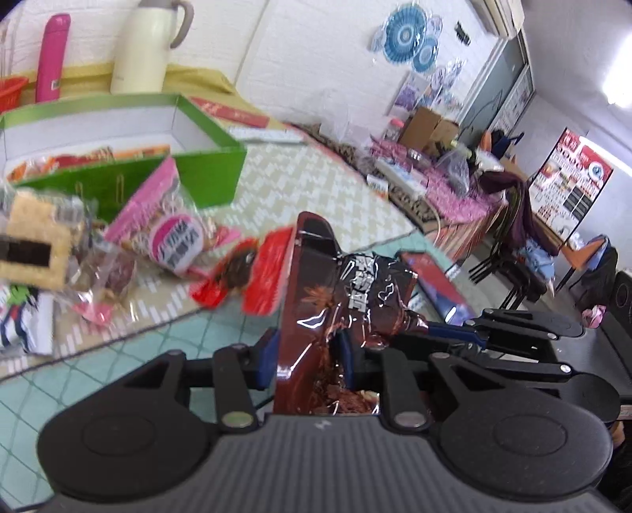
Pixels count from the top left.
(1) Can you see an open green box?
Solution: Yes.
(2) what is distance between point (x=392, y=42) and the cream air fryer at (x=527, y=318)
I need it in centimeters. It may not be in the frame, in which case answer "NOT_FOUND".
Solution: NOT_FOUND
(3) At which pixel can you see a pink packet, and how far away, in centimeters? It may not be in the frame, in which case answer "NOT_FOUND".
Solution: (x=170, y=229), 18.6 cm
